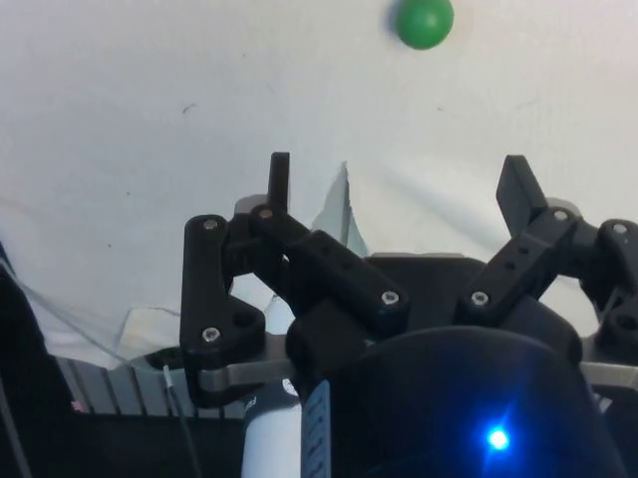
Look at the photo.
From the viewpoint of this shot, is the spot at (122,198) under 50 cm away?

No.

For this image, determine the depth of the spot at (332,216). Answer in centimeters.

It's roughly 64.2 cm from the lens.

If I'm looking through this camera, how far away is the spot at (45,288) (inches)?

Around 29.0 in.

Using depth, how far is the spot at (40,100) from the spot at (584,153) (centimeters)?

The distance is about 50.1 cm.

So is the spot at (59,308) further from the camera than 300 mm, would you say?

Yes.

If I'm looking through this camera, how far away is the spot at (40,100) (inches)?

It's about 21.6 in away.

